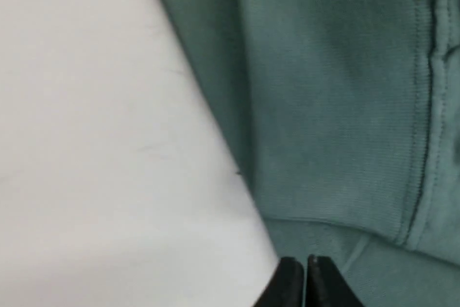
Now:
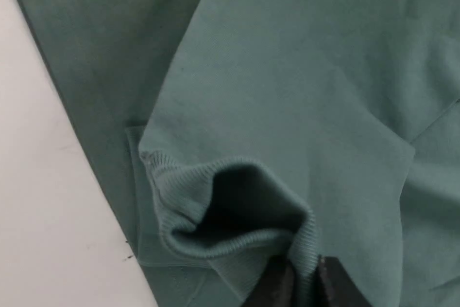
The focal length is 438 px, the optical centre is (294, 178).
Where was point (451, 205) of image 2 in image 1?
out of view
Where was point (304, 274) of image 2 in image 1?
on the gripper
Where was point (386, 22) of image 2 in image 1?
out of view
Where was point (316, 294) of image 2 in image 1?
on the gripper
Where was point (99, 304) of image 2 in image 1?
out of view
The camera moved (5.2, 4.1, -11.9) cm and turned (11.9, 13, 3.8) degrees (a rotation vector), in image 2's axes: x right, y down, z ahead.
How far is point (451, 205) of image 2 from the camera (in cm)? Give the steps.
Match in image 1: out of view, so can't triangulate
Depth ≈ 26.8 cm
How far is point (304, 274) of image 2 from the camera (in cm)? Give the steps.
Match in image 1: it moves with the camera, so can't triangulate
Depth ≈ 10.1 cm
